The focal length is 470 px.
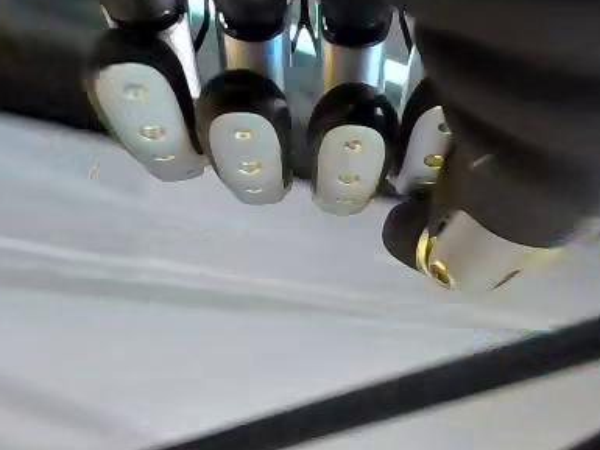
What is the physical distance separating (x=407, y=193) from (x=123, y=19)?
0.228 feet

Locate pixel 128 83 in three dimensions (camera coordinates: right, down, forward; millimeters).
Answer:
(-35, -29, 101)

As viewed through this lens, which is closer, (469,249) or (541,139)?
(541,139)

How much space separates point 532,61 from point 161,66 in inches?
2.92

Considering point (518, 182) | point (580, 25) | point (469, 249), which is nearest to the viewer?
point (580, 25)

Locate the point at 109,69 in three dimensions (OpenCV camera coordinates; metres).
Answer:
(-0.037, -0.031, 0.098)

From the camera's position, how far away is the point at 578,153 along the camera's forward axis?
56mm

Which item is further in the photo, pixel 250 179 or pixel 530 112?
pixel 250 179

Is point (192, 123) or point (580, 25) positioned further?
point (192, 123)

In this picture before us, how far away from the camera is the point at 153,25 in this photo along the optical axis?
94mm

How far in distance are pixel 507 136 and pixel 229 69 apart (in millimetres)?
66

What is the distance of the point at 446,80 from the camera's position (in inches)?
2.37

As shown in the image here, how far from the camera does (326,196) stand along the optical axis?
0.122 m

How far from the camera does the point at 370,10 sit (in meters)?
0.089

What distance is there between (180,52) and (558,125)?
0.077m

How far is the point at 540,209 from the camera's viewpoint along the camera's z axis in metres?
0.069

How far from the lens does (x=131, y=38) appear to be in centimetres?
9.6

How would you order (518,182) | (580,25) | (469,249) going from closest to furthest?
1. (580,25)
2. (518,182)
3. (469,249)

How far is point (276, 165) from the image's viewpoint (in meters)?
0.112

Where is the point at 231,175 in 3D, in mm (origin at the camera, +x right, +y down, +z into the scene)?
(-16, -12, 116)

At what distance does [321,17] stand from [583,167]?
0.205 feet

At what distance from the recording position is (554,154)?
2.34 inches
